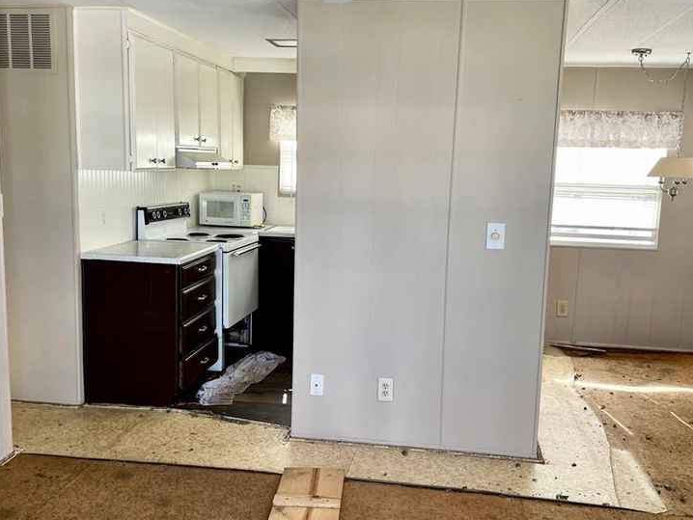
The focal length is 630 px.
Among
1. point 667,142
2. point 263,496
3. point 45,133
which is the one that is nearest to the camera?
point 263,496

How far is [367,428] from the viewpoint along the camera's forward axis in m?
3.28

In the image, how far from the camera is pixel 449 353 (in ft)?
10.4

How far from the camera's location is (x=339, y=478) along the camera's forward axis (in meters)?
2.87

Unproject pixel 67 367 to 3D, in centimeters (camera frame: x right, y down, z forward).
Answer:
(-163, 63, 370)

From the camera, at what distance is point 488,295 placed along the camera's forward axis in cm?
311

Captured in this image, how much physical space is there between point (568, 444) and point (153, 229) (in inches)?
117

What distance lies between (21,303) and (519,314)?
280 centimetres

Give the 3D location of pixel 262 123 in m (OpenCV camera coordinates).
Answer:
(-0.74, -1.20, 5.56)

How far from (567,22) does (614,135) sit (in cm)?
235

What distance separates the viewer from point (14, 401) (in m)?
3.73

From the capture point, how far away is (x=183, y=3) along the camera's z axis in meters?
3.26

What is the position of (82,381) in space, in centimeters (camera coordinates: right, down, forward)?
(-155, 72, 371)

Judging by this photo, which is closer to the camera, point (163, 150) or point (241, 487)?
point (241, 487)

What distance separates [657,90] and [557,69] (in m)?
2.51

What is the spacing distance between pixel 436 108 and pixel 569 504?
1.91 m

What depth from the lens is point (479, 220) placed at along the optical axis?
3.07m

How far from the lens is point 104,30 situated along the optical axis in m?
3.47

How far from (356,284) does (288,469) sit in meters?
0.95

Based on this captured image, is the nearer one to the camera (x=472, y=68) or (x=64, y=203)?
(x=472, y=68)

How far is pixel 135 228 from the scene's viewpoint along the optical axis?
4246 millimetres

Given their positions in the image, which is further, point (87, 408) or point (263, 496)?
point (87, 408)

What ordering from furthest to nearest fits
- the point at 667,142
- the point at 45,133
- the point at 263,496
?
1. the point at 667,142
2. the point at 45,133
3. the point at 263,496
